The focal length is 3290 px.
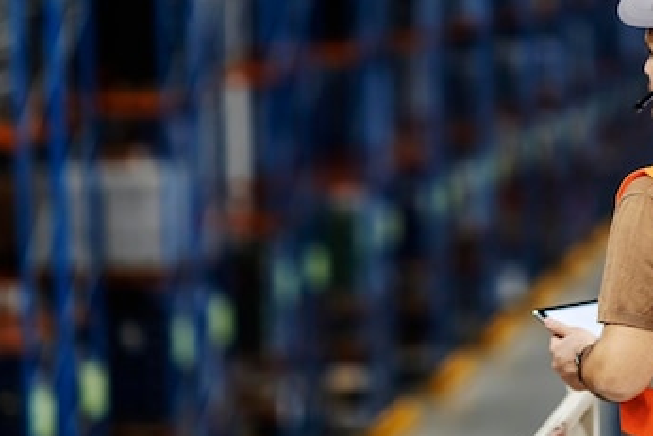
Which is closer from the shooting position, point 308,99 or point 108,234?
point 108,234

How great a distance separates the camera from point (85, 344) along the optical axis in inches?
649

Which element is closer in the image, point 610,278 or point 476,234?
point 610,278

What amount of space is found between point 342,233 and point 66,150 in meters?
5.95

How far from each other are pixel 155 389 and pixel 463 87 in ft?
33.7

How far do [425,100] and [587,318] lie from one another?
18847 mm

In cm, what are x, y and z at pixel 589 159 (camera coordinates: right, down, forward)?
(272, -60, 3392)

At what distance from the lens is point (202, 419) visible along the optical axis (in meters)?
17.1

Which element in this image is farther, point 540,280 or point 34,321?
point 540,280

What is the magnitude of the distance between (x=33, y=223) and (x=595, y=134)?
20087 millimetres

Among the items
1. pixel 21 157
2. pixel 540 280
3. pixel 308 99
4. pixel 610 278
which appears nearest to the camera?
pixel 610 278

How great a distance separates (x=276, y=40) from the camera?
19242 millimetres

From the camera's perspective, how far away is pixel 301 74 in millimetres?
19605

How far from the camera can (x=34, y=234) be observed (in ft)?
51.6

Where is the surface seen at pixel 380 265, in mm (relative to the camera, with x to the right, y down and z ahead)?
(365, 321, 22344)

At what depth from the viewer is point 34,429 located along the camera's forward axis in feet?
46.9

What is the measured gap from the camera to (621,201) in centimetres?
526

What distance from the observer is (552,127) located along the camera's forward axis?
31075mm

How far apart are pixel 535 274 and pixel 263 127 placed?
11.0 metres

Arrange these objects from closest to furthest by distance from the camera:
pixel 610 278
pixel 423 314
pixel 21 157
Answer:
pixel 610 278 → pixel 21 157 → pixel 423 314

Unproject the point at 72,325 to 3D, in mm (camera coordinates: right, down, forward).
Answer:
(-1147, 486, 14915)

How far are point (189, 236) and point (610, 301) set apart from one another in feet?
38.2

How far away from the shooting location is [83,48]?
1572 centimetres
